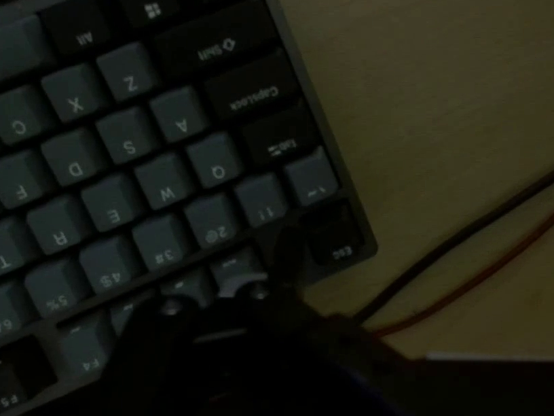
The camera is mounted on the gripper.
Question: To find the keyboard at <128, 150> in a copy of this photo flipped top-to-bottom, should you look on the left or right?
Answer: left

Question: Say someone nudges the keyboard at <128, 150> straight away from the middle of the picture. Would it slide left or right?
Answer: left

